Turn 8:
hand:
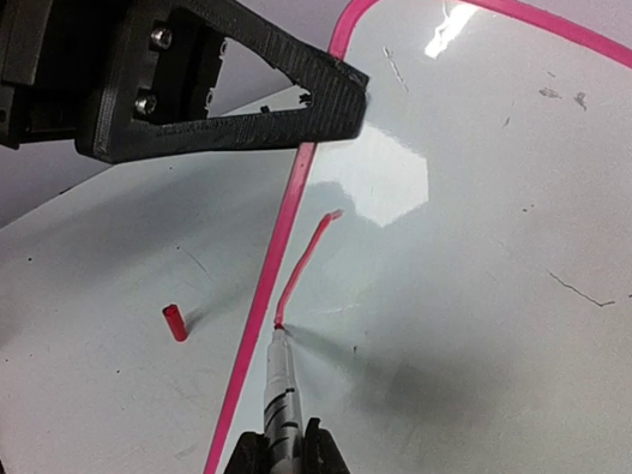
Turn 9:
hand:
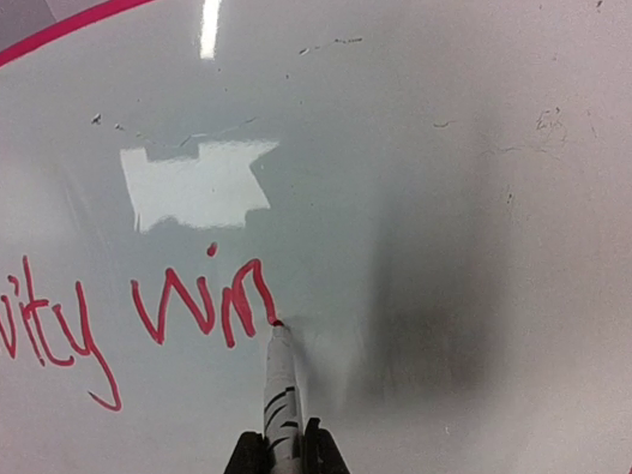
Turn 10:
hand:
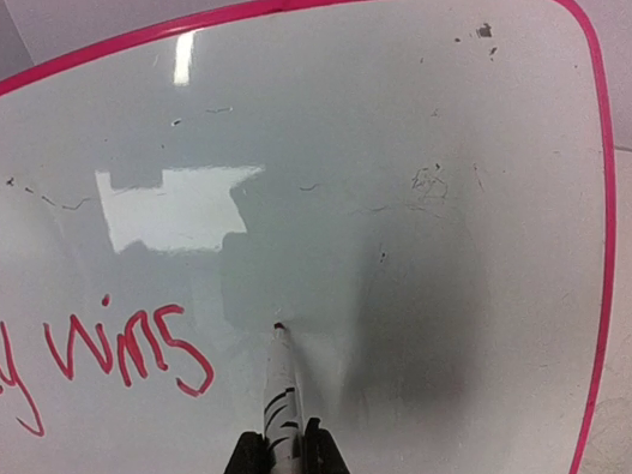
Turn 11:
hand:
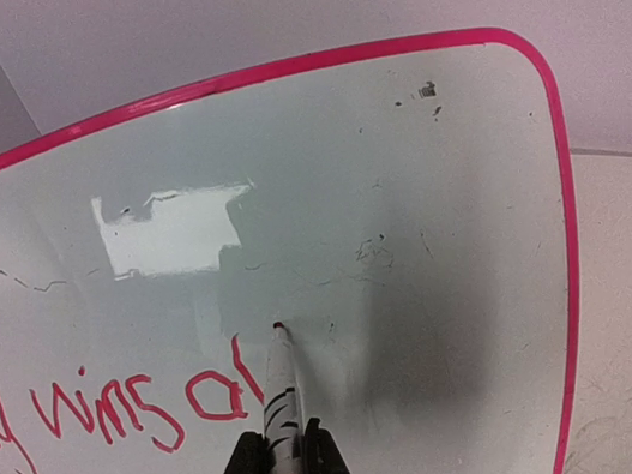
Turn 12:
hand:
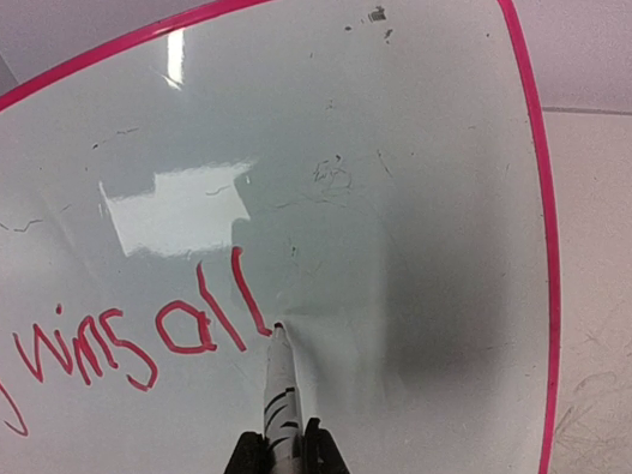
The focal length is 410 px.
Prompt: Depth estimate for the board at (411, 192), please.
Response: From the viewpoint of this photo, the board at (411, 192) is 141 mm away.

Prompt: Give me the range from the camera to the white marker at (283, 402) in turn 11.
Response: The white marker at (283, 402) in turn 11 appears at a camera distance of 102 mm.

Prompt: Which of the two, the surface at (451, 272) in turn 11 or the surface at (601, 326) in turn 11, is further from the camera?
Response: In terms of distance to the camera, between the surface at (451, 272) in turn 11 and the surface at (601, 326) in turn 11 the larger belongs to the surface at (601, 326) in turn 11.

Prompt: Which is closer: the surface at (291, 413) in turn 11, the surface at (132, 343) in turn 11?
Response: Out of the surface at (291, 413) in turn 11 and the surface at (132, 343) in turn 11, closest to the camera is the surface at (291, 413) in turn 11.

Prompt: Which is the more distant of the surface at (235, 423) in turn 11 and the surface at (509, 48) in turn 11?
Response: Comparing how far the surface at (235, 423) in turn 11 and the surface at (509, 48) in turn 11 are from the camera, the farther is the surface at (235, 423) in turn 11.

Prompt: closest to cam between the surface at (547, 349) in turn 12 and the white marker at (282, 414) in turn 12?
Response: Of the surface at (547, 349) in turn 12 and the white marker at (282, 414) in turn 12, the one in front from the camera's view is the white marker at (282, 414) in turn 12.

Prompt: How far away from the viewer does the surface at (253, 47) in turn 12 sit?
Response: The range from the camera to the surface at (253, 47) in turn 12 is 128 mm.

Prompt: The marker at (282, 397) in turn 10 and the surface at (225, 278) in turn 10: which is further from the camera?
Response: In terms of distance to the camera, between the marker at (282, 397) in turn 10 and the surface at (225, 278) in turn 10 the larger belongs to the surface at (225, 278) in turn 10.

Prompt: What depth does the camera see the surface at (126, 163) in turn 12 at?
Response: The estimated depth of the surface at (126, 163) in turn 12 from the camera is 136 mm.

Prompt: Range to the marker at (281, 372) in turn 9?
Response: The camera is separated from the marker at (281, 372) in turn 9 by 119 mm.

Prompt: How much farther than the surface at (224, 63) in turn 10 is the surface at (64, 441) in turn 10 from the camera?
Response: From the viewpoint, the surface at (64, 441) in turn 10 is farther than the surface at (224, 63) in turn 10 by approximately 30 mm.

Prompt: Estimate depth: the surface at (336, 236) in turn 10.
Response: Measured from the camera, the surface at (336, 236) in turn 10 is 138 mm away.

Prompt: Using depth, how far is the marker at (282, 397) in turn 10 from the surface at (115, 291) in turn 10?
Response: The 3D distance between the marker at (282, 397) in turn 10 and the surface at (115, 291) in turn 10 comes to 77 mm.

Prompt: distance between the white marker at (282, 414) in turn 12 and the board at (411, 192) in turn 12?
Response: The white marker at (282, 414) in turn 12 and the board at (411, 192) in turn 12 are 85 mm apart.

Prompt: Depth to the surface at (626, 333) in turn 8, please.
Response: The distance between the camera and the surface at (626, 333) in turn 8 comes out to 107 mm.

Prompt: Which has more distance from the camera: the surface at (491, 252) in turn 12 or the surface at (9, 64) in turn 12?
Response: For the surface at (9, 64) in turn 12 versus the surface at (491, 252) in turn 12, the deeper object is the surface at (9, 64) in turn 12.

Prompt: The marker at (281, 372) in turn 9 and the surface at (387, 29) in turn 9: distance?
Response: The distance separating the marker at (281, 372) in turn 9 and the surface at (387, 29) in turn 9 is roughly 110 mm.

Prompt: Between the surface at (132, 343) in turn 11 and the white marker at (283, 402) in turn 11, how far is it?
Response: The white marker at (283, 402) in turn 11 and the surface at (132, 343) in turn 11 sit about 73 mm from each other.

